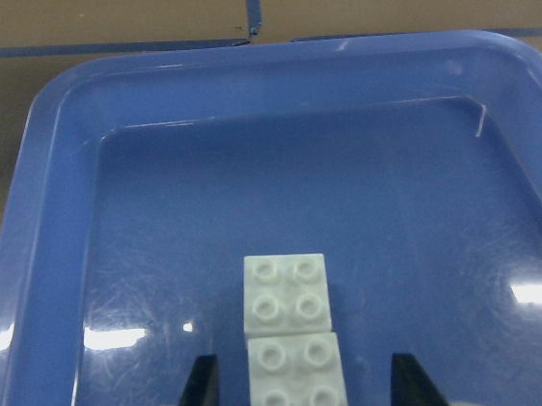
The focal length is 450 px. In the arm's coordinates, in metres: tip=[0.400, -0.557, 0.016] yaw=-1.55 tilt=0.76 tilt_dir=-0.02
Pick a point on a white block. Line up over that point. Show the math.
White block: at (298, 392)
Spot straight below the gripper: (304, 377)
Gap right in the picture ≈ -0.002 m
Gap up in the picture ≈ -0.006 m
Picture right, in the arm's axes = (cos(yaw), sin(yaw)) = (cos(-1.55), sin(-1.55)) = (0.021, -1.000)
Picture up, in the arm's axes = (-sin(yaw), cos(yaw)) = (1.000, 0.021)
Move = gap right × picture right + gap up × picture up = -0.002 × (0.021, -1.000) + (-0.006) × (1.000, 0.021) = (-0.006, 0.002) m
New position = tip + move = (0.400, -0.557) + (-0.006, 0.002) = (0.394, -0.555) m
Distance to move = √((-0.006)² + 0.002²) = 0.006 m
Lined up before moving (within 0.02 m)? 0.006 < 0.02, so yes
